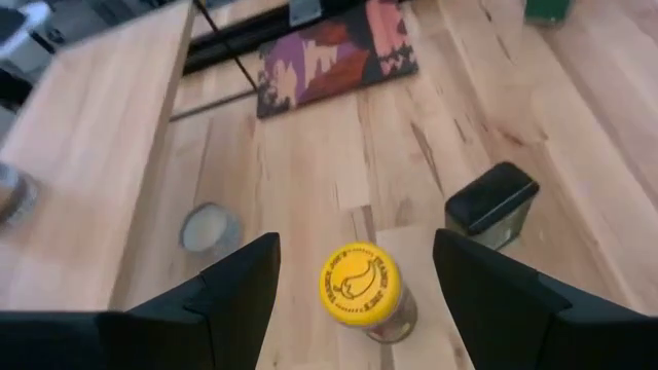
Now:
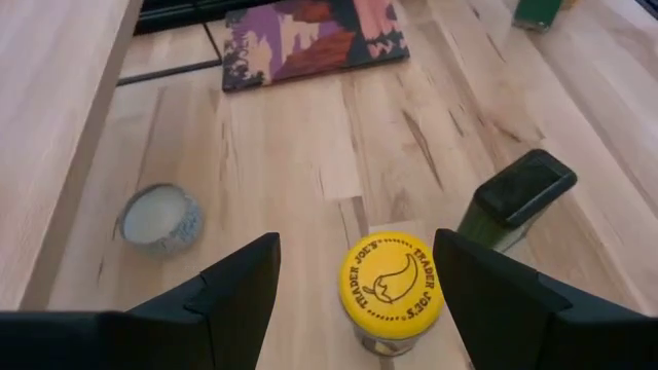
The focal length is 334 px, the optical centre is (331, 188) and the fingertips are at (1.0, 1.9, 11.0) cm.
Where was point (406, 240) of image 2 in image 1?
[370, 249]
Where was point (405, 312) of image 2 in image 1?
[362, 306]
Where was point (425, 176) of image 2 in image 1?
[428, 183]
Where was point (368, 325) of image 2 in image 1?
[337, 316]
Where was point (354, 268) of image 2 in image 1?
[329, 272]
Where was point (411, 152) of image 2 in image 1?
[417, 161]
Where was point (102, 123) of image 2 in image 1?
[161, 155]
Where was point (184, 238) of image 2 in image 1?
[227, 247]
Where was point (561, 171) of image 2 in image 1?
[524, 180]
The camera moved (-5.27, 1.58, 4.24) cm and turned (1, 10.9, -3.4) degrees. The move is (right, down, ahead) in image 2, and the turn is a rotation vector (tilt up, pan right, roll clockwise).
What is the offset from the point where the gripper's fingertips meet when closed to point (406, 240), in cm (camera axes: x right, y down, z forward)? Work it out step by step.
Match in image 1: (370, 249)
Lens distortion: small
Corrected for the turn = (370, 249) rotated by (-1, -10.9, 3.4) degrees = (302, 255)
Shift in x = 302 - 406 = -104 px
Pixels from centre = 302 - 331 = -29 px
Depth = (focal length · move right - pixels from centre · move ahead) / shift = (334 · (-5.27) - (-29) · 4.24) / (-104) = (-1760.18 - (-122.96)) / (-104) = -1637.22 / (-104) = 15.7 cm
Right of the camera = (x - centre x) · depth / focal length = (406 - 331) · 15.7 / 334 = 3.5 cm
Down from the camera = (y - centre y) · depth / focal length = (240 - 188) · 15.7 / 334 = 2.4 cm
From the fingertips = (right, down, depth) - fingertips = (3.5, 2.4, 15.7) - (1.0, 1.9, 11.0) = (2.5, 0.5, 4.7) cm
Between the fingers? no
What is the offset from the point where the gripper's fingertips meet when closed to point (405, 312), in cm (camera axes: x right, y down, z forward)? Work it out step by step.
Match in image 1: (362, 306)
Lens distortion: small
Corrected for the turn = (362, 306) rotated by (-1, -10.9, 3.4) degrees = (291, 313)
Shift in x = 291 - 405 = -114 px
Pixels from centre = 291 - 331 = -40 px
Depth = (focal length · move right - pixels from centre · move ahead) / shift = (334 · (-5.27) - (-40) · 4.24) / (-114) = (-1760.18 - (-169.6)) / (-114) = -1590.58 / (-114) = 14.0 cm
Right of the camera = (x - centre x) · depth / focal length = (405 - 331) · 14.0 / 334 = 3.1 cm
Down from the camera = (y - centre y) · depth / focal length = (312 - 188) · 14.0 / 334 = 5.2 cm
From the fingertips = (right, down, depth) - fingertips = (3.1, 5.2, 14.0) - (1.0, 1.9, 11.0) = (2.1, 3.3, 3.0) cm
Between the fingers? no
